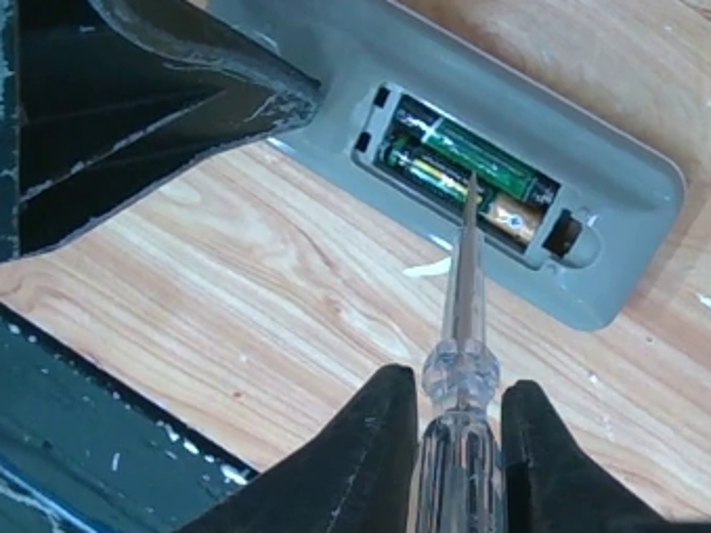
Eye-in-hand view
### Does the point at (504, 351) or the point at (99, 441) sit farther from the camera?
The point at (99, 441).

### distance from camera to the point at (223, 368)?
30.6 centimeters.

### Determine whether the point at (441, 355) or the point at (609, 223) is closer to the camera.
The point at (441, 355).

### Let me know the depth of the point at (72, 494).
36.2 centimeters.

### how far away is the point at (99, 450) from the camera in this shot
34.7 centimeters.

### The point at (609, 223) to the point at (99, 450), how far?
22.1 centimeters.

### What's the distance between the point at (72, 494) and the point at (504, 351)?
19.4 centimeters.

